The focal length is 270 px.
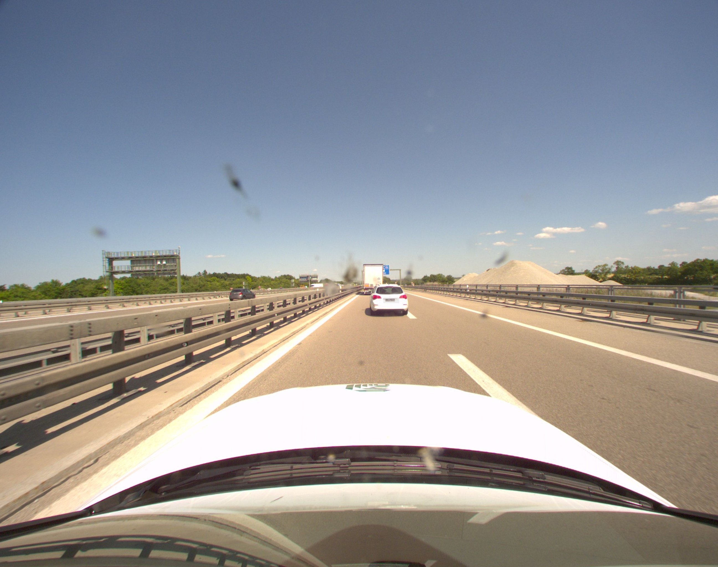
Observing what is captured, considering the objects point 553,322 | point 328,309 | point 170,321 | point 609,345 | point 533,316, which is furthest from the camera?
point 328,309

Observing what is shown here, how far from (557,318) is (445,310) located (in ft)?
16.5

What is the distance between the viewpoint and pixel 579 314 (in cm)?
1118

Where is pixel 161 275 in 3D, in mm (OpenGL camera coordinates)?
(-43008, 1388, -57037)

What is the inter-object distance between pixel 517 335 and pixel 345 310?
9.53m

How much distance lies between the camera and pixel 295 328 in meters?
8.73

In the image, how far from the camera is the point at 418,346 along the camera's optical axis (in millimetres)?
6384

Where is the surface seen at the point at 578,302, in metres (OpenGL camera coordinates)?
(9.04, -0.86, -11.33)

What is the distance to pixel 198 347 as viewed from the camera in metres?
4.51

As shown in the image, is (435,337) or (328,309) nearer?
(435,337)

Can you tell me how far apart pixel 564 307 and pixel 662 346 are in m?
7.14

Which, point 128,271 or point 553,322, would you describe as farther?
point 128,271

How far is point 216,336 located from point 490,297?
20.0 meters

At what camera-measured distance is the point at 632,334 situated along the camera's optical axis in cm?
745

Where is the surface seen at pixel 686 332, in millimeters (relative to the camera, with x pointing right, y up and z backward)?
(8543, -1327, -7114)

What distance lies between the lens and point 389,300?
1160 cm

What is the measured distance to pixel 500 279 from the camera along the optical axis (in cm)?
7737

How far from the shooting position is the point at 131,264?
188 feet

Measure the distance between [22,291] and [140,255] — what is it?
54205mm

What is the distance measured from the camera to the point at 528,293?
1532 cm

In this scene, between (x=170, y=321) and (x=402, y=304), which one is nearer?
(x=170, y=321)

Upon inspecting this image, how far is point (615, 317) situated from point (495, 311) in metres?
4.42

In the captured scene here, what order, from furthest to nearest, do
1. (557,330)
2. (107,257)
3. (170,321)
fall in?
(107,257)
(557,330)
(170,321)
